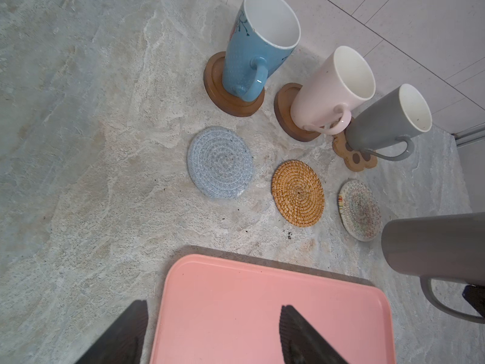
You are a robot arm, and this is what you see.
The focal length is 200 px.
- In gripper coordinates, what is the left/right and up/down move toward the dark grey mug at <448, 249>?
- Aligning the claw with the dark grey mug at <448, 249> in the gripper's frame takes 27.8 cm to the right and 7.3 cm down.
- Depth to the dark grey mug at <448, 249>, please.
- Along the camera's viewing axis, the dark grey mug at <448, 249> is 23.9 cm out.
